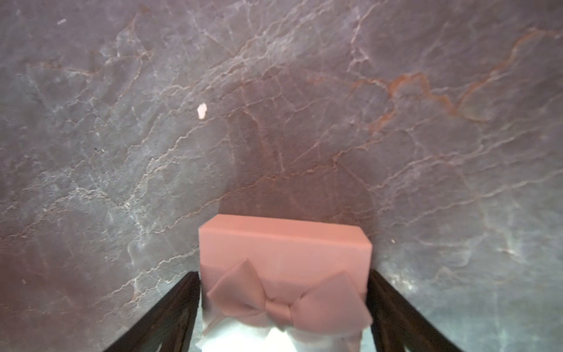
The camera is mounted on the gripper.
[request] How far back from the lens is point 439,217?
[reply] 8.9 centimetres
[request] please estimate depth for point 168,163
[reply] 10.9 centimetres
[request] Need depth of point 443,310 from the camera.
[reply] 9.2 centimetres
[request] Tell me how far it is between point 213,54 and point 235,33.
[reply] 1.4 centimetres
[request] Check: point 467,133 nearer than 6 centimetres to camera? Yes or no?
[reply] no
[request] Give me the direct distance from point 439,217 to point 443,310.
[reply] 4.1 centimetres
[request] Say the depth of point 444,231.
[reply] 8.9 centimetres
